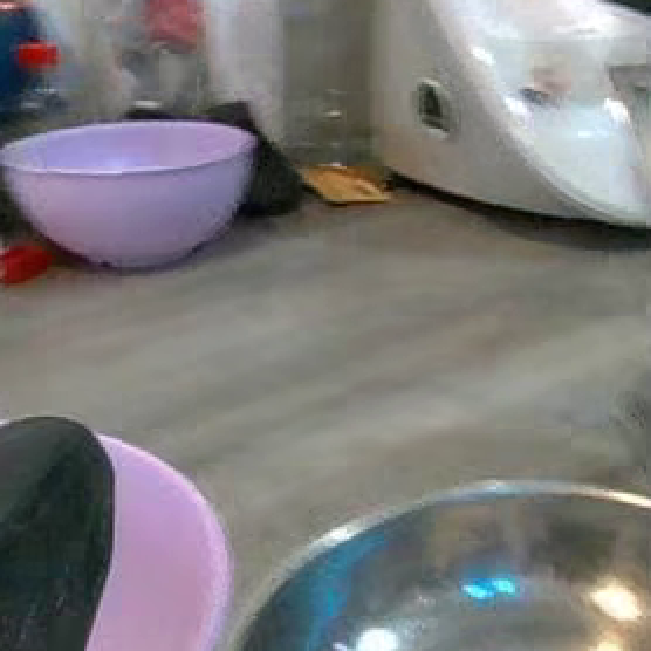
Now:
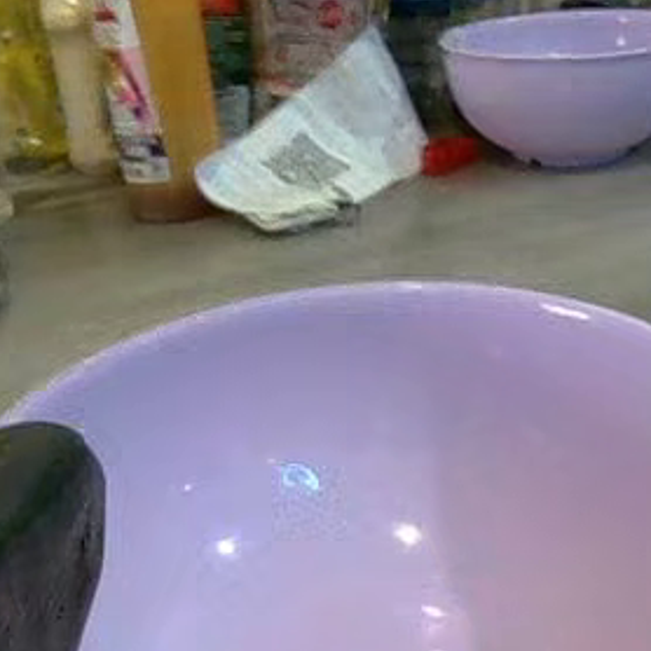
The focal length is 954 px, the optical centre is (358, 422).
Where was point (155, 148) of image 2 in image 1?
out of view
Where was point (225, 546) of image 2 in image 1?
out of view
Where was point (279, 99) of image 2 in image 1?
out of view
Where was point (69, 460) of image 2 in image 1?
on the gripper
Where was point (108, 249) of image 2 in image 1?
out of view
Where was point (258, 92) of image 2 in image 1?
out of view
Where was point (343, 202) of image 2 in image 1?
out of view
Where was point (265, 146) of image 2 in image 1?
out of view
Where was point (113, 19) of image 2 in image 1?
out of view
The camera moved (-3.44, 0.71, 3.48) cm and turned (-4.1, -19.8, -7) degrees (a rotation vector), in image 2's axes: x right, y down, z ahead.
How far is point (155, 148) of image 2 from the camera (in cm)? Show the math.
Match in image 1: out of view, so can't triangulate
Estimated depth ~ 47.4 cm
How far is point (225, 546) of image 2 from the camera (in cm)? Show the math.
Match in image 1: out of view, so can't triangulate
Estimated depth ~ 21.4 cm
